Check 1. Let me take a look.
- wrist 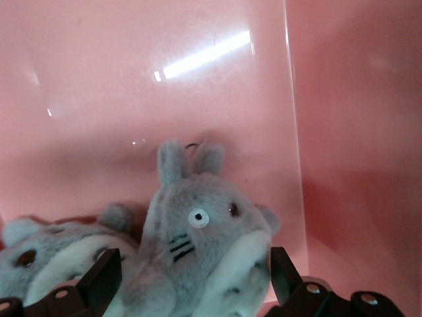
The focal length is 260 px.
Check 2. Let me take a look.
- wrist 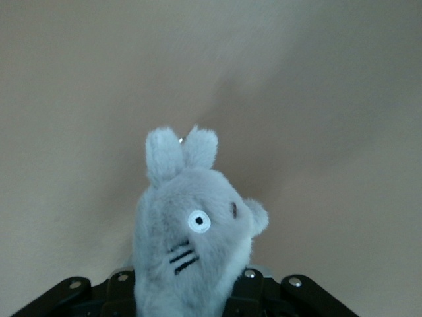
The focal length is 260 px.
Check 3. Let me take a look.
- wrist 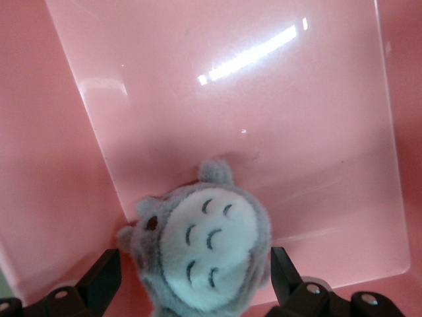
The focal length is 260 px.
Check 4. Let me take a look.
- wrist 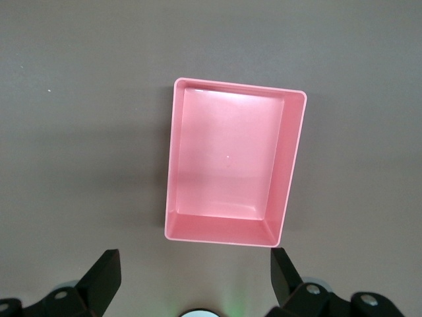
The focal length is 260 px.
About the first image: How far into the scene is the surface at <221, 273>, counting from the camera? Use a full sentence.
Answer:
The surface at <221, 273> sits 12.5 cm from the camera.
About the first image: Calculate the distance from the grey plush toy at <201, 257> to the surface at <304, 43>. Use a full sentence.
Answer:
Between the grey plush toy at <201, 257> and the surface at <304, 43>, the distance is 12.9 cm.
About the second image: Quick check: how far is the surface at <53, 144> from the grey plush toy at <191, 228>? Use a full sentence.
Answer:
The 3D distance between the surface at <53, 144> and the grey plush toy at <191, 228> comes to 16.7 cm.
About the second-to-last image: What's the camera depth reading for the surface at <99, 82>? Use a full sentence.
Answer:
The range from the camera to the surface at <99, 82> is 19.0 cm.
